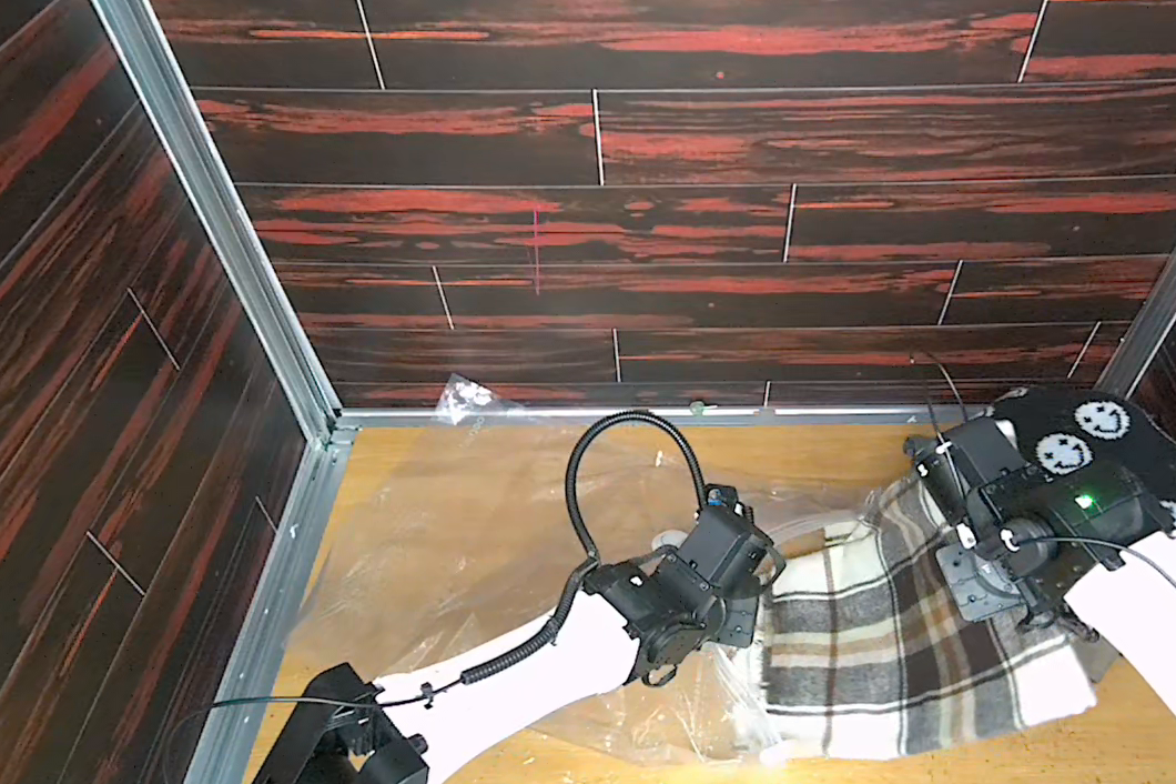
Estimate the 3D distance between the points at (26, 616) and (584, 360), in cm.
70.7
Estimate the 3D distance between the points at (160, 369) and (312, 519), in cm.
31.2
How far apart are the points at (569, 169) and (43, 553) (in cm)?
64.6
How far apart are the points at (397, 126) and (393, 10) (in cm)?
12.4
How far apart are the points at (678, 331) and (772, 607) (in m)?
0.416
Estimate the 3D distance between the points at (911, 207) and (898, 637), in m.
0.512
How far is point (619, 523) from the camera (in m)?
1.059
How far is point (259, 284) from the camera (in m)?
1.034
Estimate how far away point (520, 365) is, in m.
1.198
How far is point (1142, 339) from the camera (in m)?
1.121
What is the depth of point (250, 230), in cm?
100.7
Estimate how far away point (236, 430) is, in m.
1.038
